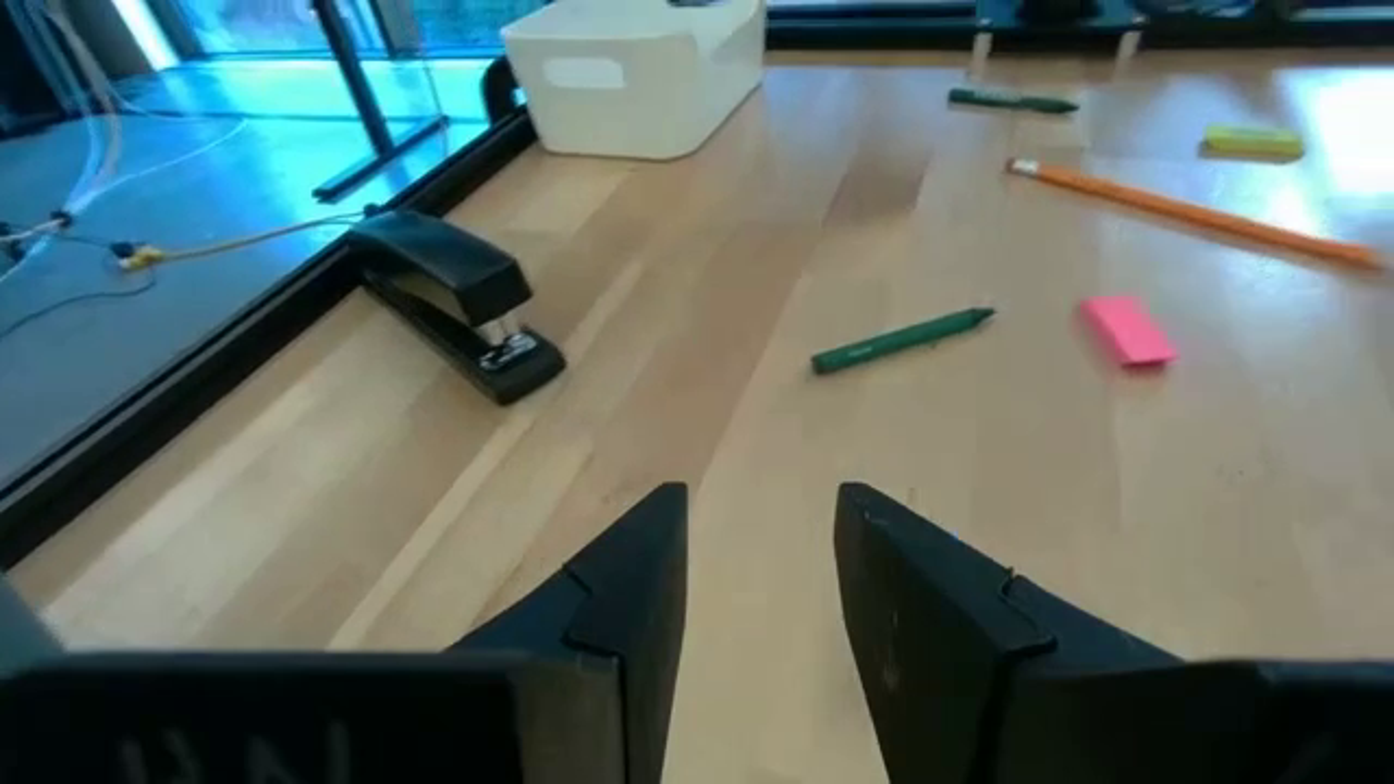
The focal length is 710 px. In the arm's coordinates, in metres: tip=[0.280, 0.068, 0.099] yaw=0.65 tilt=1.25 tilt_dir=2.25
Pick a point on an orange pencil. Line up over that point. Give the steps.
Orange pencil: pixel (1358, 253)
Where the gripper would land: below the image
Error right in the image ≈ 0.280 m
Error up in the image ≈ 0.218 m
Image right, in the arm's axes = (cos(yaw), sin(yaw)) = (cos(0.65), sin(0.65)) = (0.796, 0.605)
Image up, in the arm's axes = (-sin(yaw), cos(yaw)) = (-0.605, 0.796)
Move = error right × image right + error up × image up = 0.280 × (0.796, 0.605) + 0.218 × (-0.605, 0.796) = (0.091, 0.343) m
Goal = tip + move = (0.280, 0.068) + (0.091, 0.343) = (0.371, 0.411) m
Distance to move = √(0.091² + 0.343²) = 0.355 m
Already lined up (within 0.02 m)? 0.355 ≥ 0.02, so no
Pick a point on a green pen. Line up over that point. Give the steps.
Green pen: pixel (867, 349)
Where the gripper would land: below the image
Error right in the image ≈ 0.052 m
Error up in the image ≈ 0.175 m
Image right, in the arm's axes = (cos(yaw), sin(yaw)) = (cos(0.65), sin(0.65)) = (0.796, 0.605)
Image up, in the arm's axes = (-sin(yaw), cos(yaw)) = (-0.605, 0.796)
Move = error right × image right + error up × image up = 0.052 × (0.796, 0.605) + 0.175 × (-0.605, 0.796) = (-0.064, 0.171) m
Goal = tip + move = (0.280, 0.068) + (-0.064, 0.171) = (0.216, 0.239) m
Distance to move = √((-0.064)² + 0.171²) = 0.183 m
Already lined up (within 0.02 m)? 0.183 ≥ 0.02, so no
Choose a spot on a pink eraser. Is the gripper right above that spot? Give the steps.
Pink eraser: pixel (1120, 319)
Where the gripper would land: below the image
Error right in the image ≈ 0.160 m
Error up in the image ≈ 0.182 m
Image right, in the arm's axes = (cos(yaw), sin(yaw)) = (cos(0.65), sin(0.65)) = (0.796, 0.605)
Image up, in the arm's axes = (-sin(yaw), cos(yaw)) = (-0.605, 0.796)
Move = error right × image right + error up × image up = 0.160 × (0.796, 0.605) + 0.182 × (-0.605, 0.796) = (0.017, 0.242) m
Goal = tip + move = (0.280, 0.068) + (0.017, 0.242) = (0.297, 0.310) m
Distance to move = √(0.017² + 0.242²) = 0.243 m
Lined up (within 0.02 m)? 0.243 ≥ 0.02, so no
